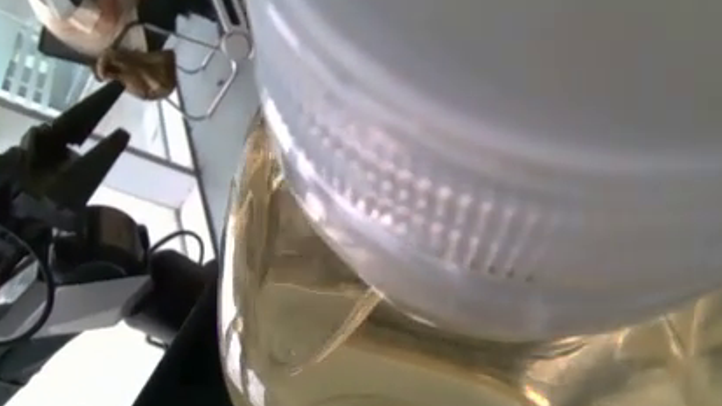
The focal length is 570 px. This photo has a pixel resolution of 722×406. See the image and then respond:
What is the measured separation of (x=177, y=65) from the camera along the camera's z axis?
348.4 centimetres

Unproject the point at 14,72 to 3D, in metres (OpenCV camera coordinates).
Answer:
(-1.943, -0.729, 3.316)

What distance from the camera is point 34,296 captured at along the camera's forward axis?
467mm

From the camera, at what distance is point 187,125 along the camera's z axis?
3396mm

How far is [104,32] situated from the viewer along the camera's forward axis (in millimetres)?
2853

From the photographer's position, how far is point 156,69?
311.7cm

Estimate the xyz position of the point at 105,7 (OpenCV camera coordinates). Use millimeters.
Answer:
(-1198, -915, 2784)

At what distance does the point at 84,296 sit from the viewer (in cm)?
48.4

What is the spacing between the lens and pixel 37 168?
17.88 inches

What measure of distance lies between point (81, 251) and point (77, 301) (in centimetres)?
4.3

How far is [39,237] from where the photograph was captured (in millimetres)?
460

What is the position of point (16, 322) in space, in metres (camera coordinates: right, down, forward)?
(-0.278, 0.097, 0.464)

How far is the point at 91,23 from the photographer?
280.3 cm
